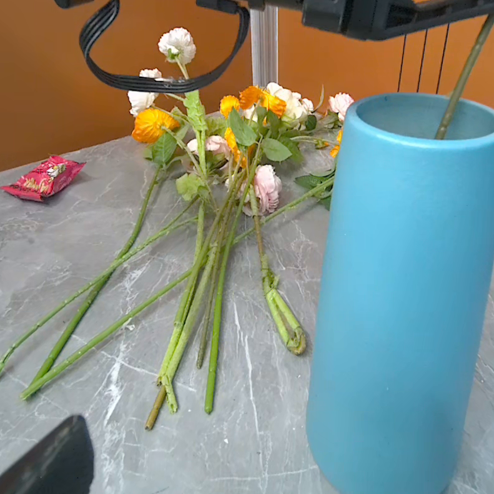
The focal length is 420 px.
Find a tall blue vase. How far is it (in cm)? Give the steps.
Location: (410, 300)
Opposite edges: (321, 290), (484, 314)
Span in pixels = sqrt((484 - 321)^2 + (314 - 290)^2) = 165 px
Physical span: about 7.8 cm
Distance = focal length * physical span / span in pixels = 420 * 7.8 / 165 = 19.9 cm
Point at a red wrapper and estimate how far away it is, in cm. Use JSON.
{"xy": [42, 176], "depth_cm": 55.7}
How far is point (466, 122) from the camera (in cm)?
20.5
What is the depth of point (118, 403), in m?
0.308
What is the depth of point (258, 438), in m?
0.289
